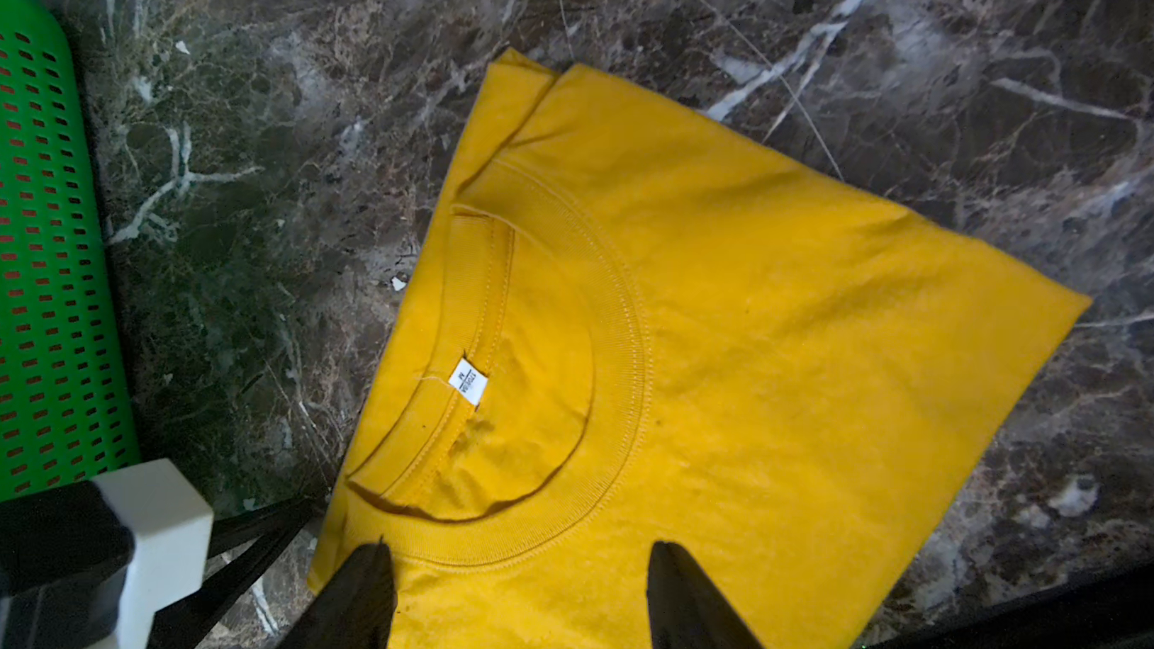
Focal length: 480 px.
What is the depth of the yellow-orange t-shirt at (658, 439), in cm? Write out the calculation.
True size ≈ 22.3 cm
Edges: (398, 320), (913, 556)
Size in pixels = √((913 − 398)² + (556 − 320)²) = 566 px
Depth = focal length × true size / size in pixels = 480 × 22.3 / 566 = 18.9 cm
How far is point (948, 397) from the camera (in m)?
0.174
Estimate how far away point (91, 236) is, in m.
0.249
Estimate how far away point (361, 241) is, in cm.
23.2
